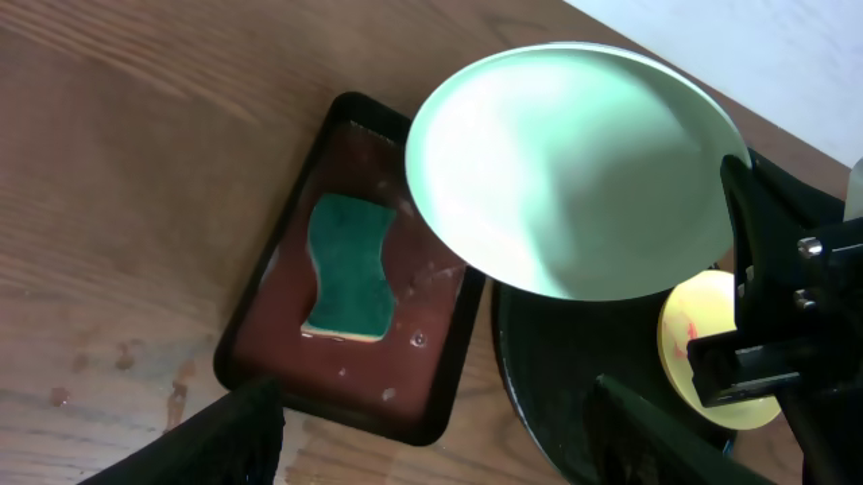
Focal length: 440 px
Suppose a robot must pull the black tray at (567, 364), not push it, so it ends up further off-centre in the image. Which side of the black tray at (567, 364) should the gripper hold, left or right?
right
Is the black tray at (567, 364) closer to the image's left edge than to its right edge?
no
